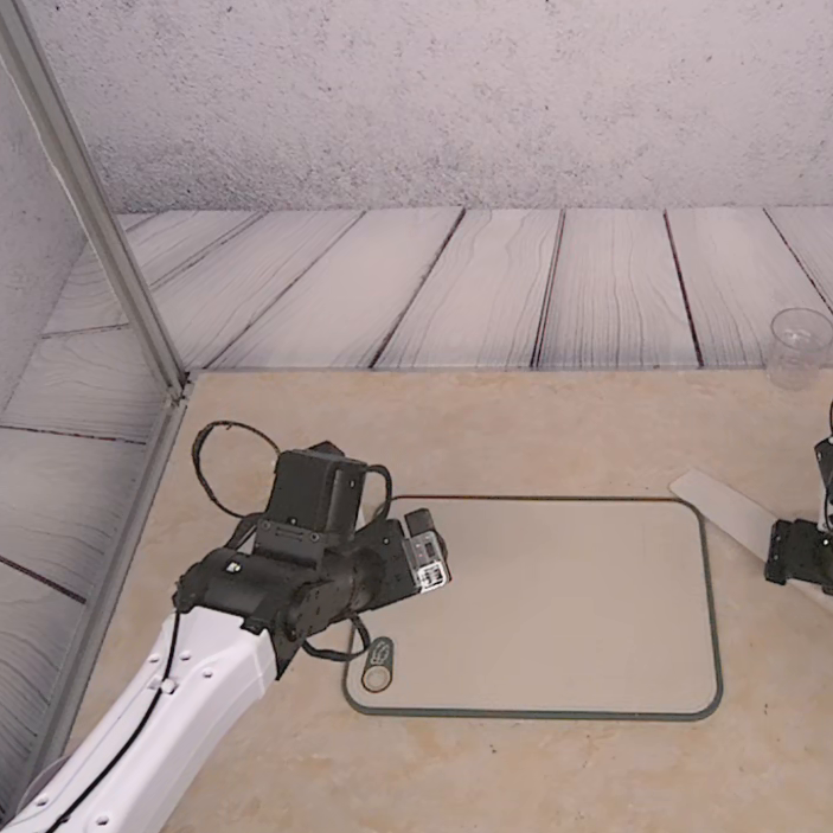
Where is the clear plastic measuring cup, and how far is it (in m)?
(801, 335), 1.221 m
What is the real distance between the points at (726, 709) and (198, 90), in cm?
86.8
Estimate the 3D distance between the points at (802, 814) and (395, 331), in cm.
77.1
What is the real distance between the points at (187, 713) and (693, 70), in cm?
80.0
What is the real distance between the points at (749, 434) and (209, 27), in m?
0.782
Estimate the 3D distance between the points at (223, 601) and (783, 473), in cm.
75.3
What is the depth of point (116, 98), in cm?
97.2
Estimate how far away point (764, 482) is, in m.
1.115
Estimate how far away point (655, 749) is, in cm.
89.6
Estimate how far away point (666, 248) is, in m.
1.125
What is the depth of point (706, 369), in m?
1.267
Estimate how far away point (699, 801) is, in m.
0.867
